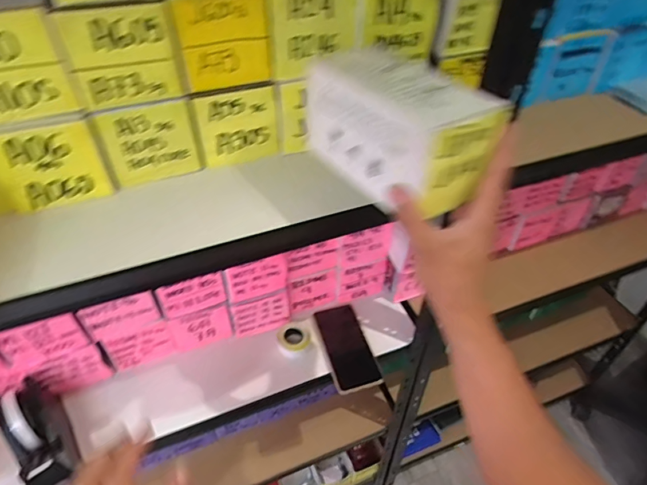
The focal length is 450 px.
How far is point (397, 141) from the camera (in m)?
0.381
